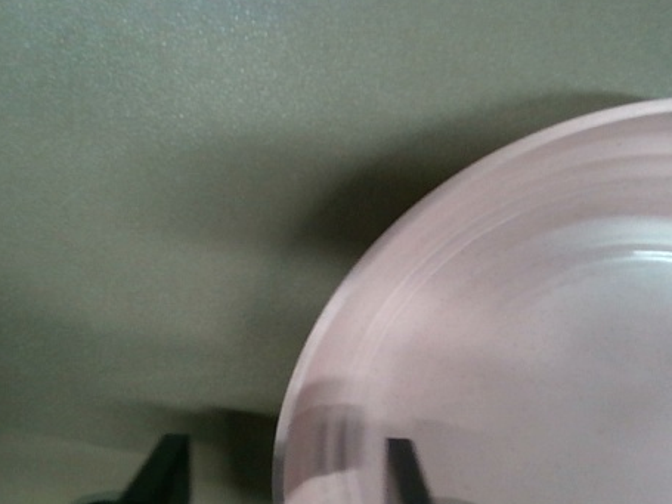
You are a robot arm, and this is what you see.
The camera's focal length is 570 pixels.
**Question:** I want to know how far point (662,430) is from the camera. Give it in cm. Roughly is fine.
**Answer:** 17 cm.

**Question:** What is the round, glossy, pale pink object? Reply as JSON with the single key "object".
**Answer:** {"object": "plate"}

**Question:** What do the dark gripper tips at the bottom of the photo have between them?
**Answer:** The rim of the dish

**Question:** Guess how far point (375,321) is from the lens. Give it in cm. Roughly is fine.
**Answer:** 16 cm.

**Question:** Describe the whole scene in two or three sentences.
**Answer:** A shiny, pale pink round dish rests on a plain grey-green surface, with only part of it in view on the right. Dark gripper fingertips poke in at the bottom edge, one on either side of the dish's rim. Soft shadows fall on the surface to the left of the dish.

